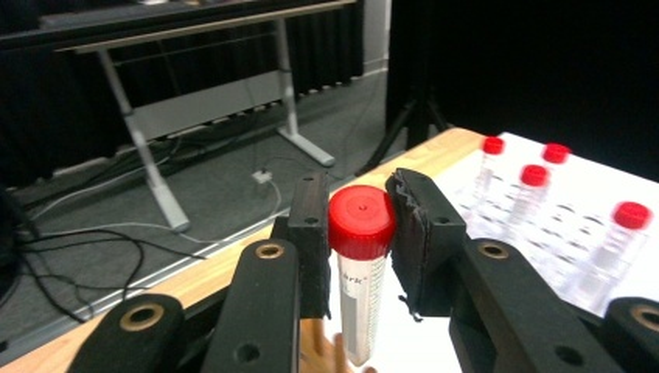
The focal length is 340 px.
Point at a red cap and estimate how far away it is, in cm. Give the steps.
Location: (362, 221)
Endpoints: (361, 185), (361, 260)
Span in the image = 260 - 185 = 75 px
Actual span ≈ 2.0 cm
Distance = focal length · actual span / span in the image = 340 · 2.0 / 75 = 9.1 cm
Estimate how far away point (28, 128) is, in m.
1.565
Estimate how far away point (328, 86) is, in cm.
249.6
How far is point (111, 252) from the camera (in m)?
1.276
